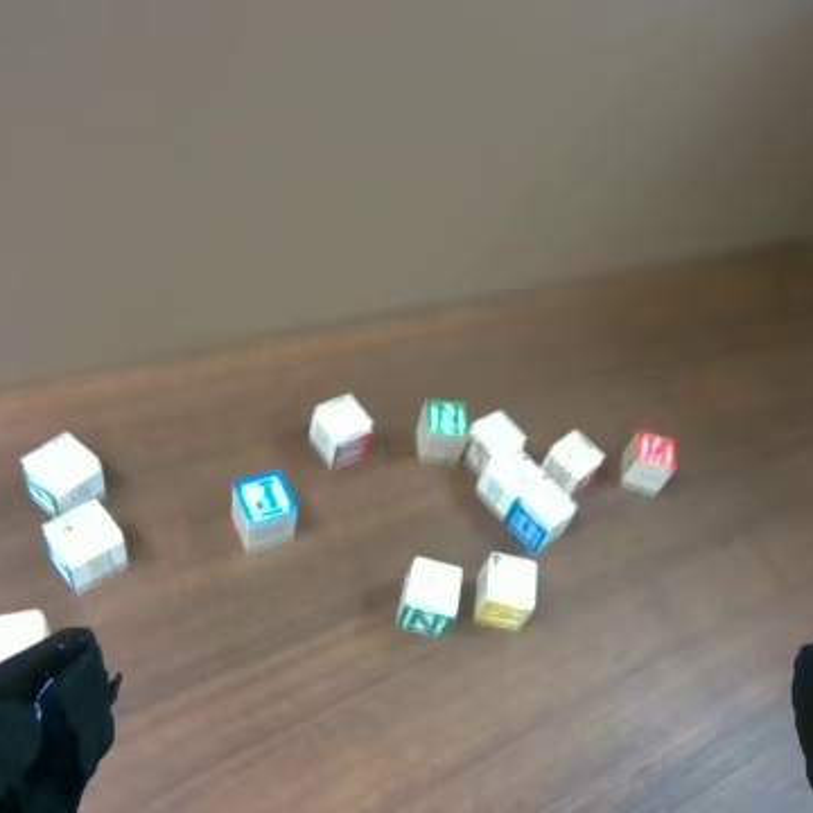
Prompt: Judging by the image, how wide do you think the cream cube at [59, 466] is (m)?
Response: 0.041 m

